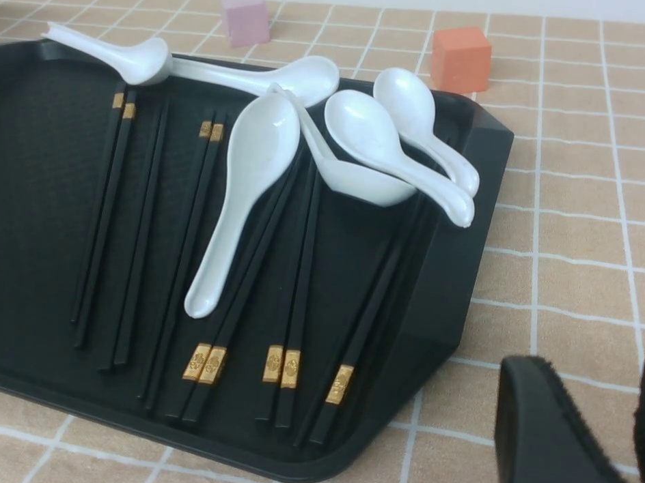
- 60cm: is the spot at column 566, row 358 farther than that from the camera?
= no
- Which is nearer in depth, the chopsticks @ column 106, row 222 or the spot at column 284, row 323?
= spot at column 284, row 323
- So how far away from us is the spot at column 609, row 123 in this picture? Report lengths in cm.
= 45.5
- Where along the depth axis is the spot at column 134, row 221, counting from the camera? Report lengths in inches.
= 15.3
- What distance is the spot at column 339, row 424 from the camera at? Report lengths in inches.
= 10.8
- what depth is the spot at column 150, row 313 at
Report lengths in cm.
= 33.5
